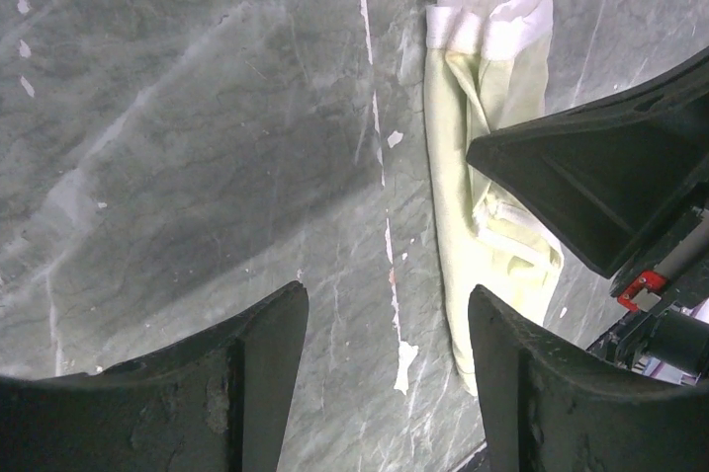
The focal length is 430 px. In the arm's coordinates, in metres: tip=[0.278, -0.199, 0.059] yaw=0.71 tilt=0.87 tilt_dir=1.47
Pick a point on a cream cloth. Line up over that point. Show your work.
Cream cloth: pixel (487, 37)
Where the gripper would land: (315, 251)
Error right in the image ≈ 0.073 m
Error up in the image ≈ 0.089 m
Image right, in the arm's axes = (cos(yaw), sin(yaw)) = (cos(0.71), sin(0.71)) = (0.758, 0.652)
Image up, in the arm's axes = (-sin(yaw), cos(yaw)) = (-0.652, 0.758)
Move = error right × image right + error up × image up = 0.073 × (0.758, 0.652) + 0.089 × (-0.652, 0.758) = (-0.003, 0.115) m
Target = tip + move = (0.278, -0.199) + (-0.003, 0.115) = (0.275, -0.084) m
Length of the move = √((-0.003)² + 0.115²) = 0.115 m
Lined up before the move (within 0.02 m)? 0.115 ≥ 0.02, so no
